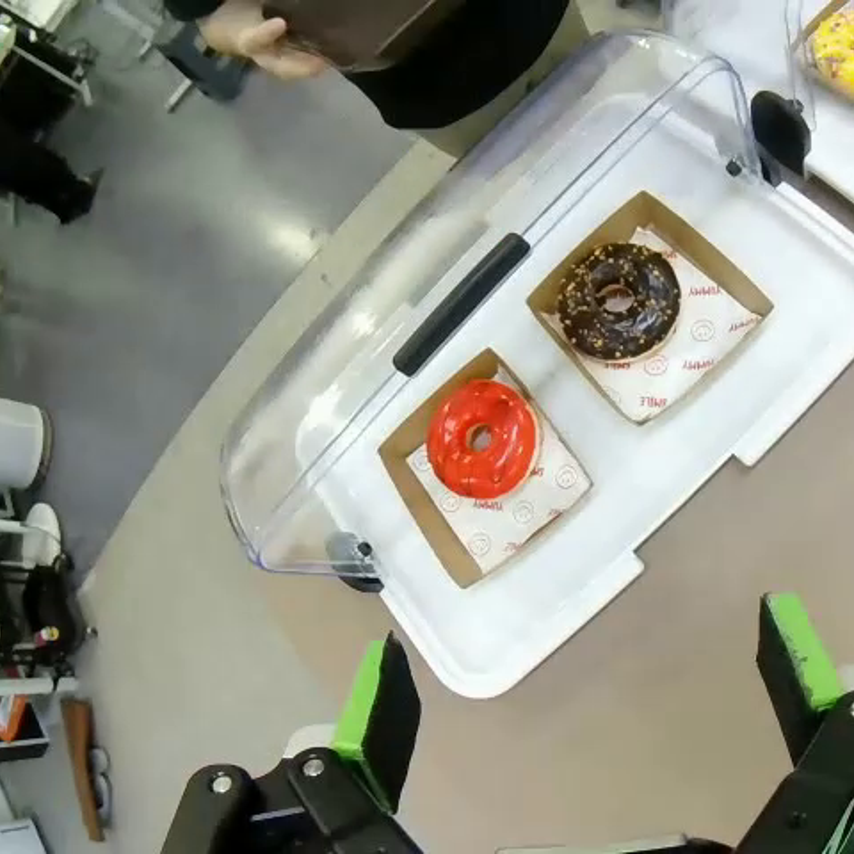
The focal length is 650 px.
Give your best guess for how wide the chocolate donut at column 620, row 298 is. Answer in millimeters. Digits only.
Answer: 91
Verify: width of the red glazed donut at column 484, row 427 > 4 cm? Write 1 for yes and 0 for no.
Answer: 1
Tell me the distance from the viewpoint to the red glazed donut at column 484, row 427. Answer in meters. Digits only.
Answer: 0.496
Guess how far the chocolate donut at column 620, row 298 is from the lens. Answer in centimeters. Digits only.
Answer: 47.0
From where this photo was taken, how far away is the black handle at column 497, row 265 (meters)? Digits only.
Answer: 0.316
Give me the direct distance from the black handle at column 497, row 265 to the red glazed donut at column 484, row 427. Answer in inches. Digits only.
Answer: 7.8
